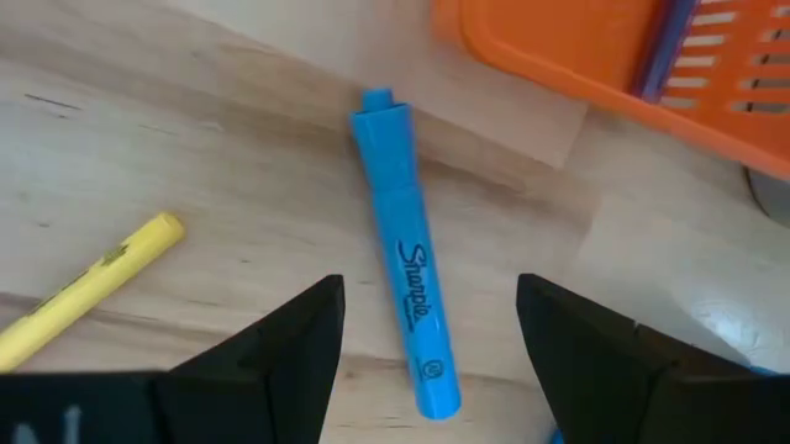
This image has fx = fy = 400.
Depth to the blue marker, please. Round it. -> 14 centimetres
